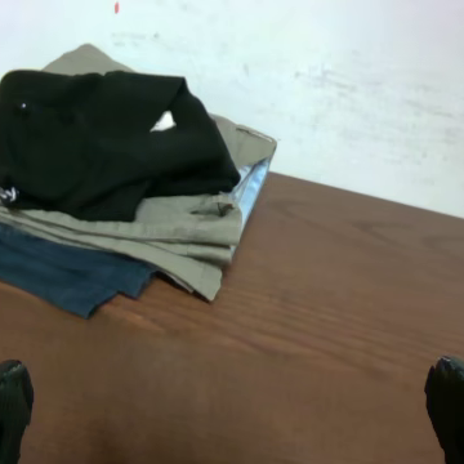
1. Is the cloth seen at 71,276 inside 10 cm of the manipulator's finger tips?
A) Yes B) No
B
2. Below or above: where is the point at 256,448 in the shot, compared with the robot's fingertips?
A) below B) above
A
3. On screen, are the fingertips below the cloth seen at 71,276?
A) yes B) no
A
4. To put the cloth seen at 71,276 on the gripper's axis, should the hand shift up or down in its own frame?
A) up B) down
B
